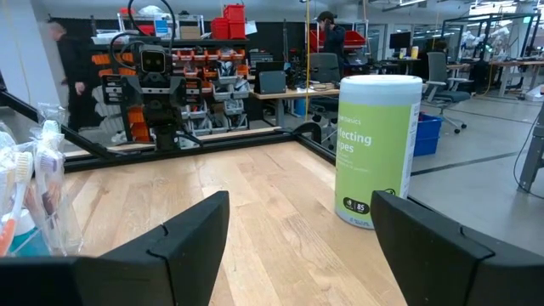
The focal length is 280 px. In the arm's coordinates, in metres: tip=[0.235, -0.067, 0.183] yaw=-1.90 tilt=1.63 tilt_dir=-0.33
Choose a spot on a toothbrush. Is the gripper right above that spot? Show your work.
Toothbrush: at (23, 157)
Spot straight below the gripper: below the picture
Gap right in the picture ≈ -0.247 m
Gap up in the picture ≈ 0.147 m
Picture right, in the arm's axes = (cos(yaw), sin(yaw)) = (cos(-1.90), sin(-1.90)) = (-0.323, -0.946)
Picture up, in the arm's axes = (-sin(yaw), cos(yaw)) = (0.946, -0.323)
Move = gap right × picture right + gap up × picture up = -0.247 × (-0.323, -0.946) + 0.147 × (0.946, -0.323) = (0.219, 0.186) m
New position = tip + move = (0.235, -0.067) + (0.219, 0.186) = (0.454, 0.119) m
Length of the move = √(0.219² + 0.186²) = 0.287 m
Lined up (within 0.02 m)? 0.287 ≥ 0.02, so no
